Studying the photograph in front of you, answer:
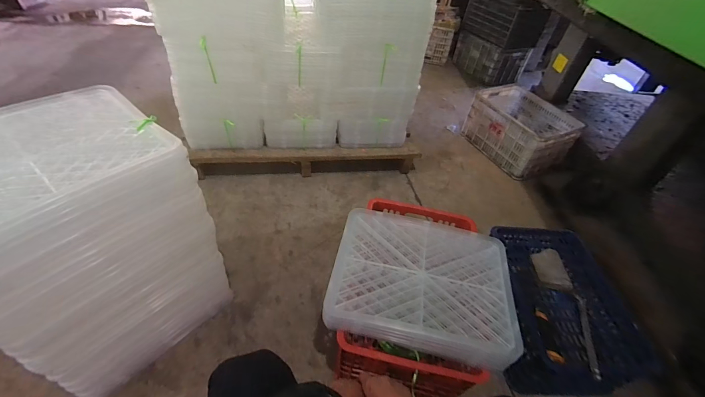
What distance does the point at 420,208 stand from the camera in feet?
3.405

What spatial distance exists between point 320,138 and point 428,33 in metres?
0.585

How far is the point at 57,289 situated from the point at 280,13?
96.7 cm

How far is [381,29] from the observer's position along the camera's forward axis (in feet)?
3.681

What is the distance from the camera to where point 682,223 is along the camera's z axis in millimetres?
1155

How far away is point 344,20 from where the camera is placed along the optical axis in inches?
43.23

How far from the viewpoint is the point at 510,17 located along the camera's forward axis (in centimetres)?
194.1

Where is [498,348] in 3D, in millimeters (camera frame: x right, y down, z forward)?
(295, 304, 639)

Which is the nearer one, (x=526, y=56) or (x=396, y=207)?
(x=396, y=207)

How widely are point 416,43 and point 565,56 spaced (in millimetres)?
1000

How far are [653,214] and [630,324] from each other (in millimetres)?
588

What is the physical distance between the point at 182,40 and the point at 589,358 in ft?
4.893

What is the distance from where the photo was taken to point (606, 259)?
4.560 ft

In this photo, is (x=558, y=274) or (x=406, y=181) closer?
(x=558, y=274)

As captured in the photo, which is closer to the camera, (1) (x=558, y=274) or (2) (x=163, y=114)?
(1) (x=558, y=274)

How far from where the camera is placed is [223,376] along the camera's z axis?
1.727 ft

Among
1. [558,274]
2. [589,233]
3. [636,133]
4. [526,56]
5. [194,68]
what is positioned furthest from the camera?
[526,56]

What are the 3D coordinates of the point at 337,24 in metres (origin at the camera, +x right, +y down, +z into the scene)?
(-0.051, -0.612, 1.107)

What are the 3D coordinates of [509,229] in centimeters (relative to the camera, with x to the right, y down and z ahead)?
(54.8, 10.7, 110.2)

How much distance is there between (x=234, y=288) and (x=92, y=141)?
60.4 centimetres

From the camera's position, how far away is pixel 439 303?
71.3cm

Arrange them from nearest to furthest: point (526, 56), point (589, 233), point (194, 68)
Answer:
1. point (194, 68)
2. point (589, 233)
3. point (526, 56)

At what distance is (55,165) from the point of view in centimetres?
54.5
